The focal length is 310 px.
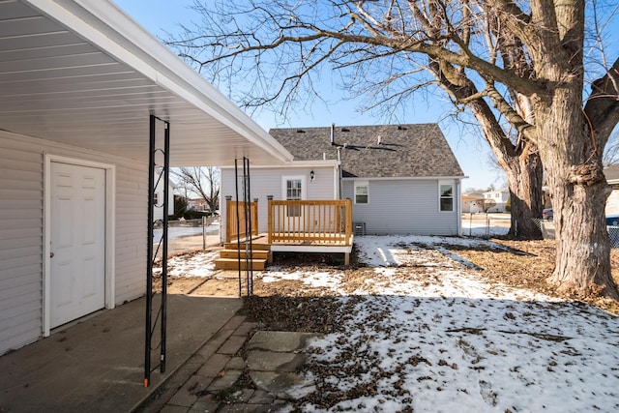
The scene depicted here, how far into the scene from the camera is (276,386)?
2.72 metres

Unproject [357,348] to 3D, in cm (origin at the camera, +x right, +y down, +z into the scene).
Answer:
(51, 153, 337)

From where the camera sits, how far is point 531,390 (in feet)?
8.47

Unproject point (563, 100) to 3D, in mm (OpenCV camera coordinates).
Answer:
(3912, -1639, 4844)

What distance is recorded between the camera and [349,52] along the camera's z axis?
6000 millimetres

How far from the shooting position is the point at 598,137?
196 inches

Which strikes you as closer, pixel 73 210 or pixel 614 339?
pixel 614 339

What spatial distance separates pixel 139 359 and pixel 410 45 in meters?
5.61

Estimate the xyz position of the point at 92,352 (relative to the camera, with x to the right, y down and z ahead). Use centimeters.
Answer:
(-225, 151, 326)

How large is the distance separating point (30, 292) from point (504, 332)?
540cm

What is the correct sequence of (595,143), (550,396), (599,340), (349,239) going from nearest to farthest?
(550,396)
(599,340)
(595,143)
(349,239)

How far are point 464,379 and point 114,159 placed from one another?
205 inches

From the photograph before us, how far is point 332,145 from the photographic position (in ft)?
51.1

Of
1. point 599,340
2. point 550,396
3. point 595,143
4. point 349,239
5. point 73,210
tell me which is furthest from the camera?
point 349,239

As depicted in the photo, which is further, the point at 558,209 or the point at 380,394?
the point at 558,209

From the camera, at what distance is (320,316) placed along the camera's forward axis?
4.35 meters

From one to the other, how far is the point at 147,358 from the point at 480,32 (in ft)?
24.9

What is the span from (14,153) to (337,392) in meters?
4.02

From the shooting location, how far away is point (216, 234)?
52.2 feet

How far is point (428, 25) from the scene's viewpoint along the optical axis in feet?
18.8

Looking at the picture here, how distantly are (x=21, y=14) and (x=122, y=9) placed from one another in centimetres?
44

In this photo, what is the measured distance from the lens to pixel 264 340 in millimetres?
3656

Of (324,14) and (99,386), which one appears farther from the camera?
(324,14)
